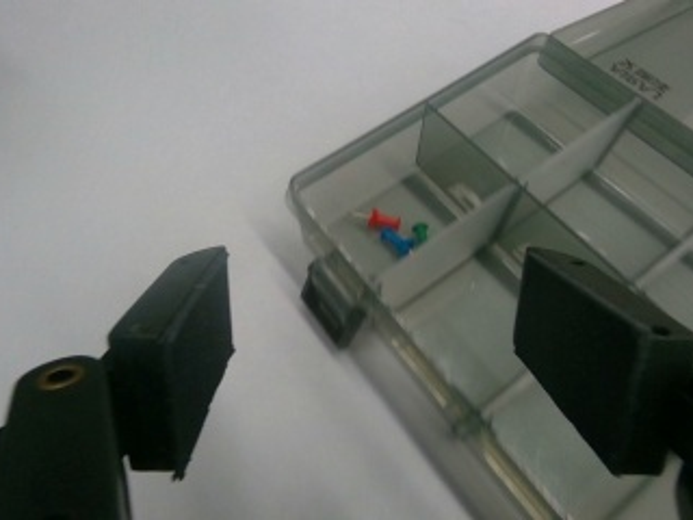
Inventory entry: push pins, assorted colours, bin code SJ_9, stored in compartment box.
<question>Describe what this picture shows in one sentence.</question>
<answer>A clear grey plastic compartment box sits on a white surface, with red, blue and green push pins in its corner compartment and two dark gripper fingers in the foreground.</answer>
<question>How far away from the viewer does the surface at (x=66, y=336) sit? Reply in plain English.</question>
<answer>The depth of the surface at (x=66, y=336) is 0.181 metres.</answer>
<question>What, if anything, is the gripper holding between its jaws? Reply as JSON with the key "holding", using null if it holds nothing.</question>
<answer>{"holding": null}</answer>
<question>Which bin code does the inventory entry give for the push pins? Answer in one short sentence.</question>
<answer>The bin code is SJ_9.</answer>
